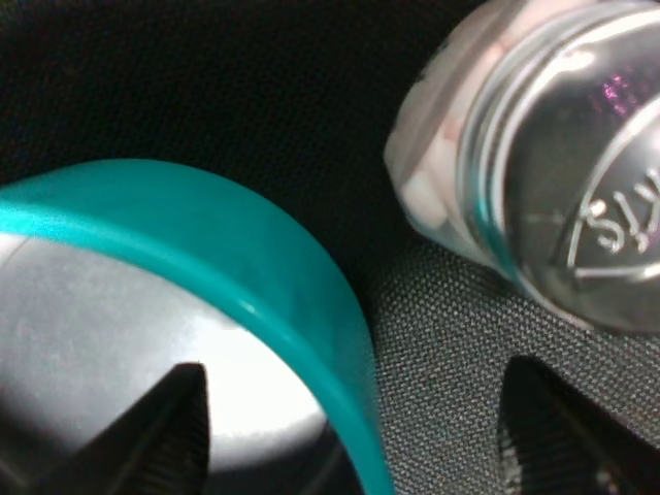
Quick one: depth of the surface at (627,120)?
56 mm
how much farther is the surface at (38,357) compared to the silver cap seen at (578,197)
97 mm
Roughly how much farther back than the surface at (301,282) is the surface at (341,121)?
31 mm
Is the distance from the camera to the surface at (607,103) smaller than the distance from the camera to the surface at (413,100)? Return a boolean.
true
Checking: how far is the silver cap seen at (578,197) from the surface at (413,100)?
67 mm
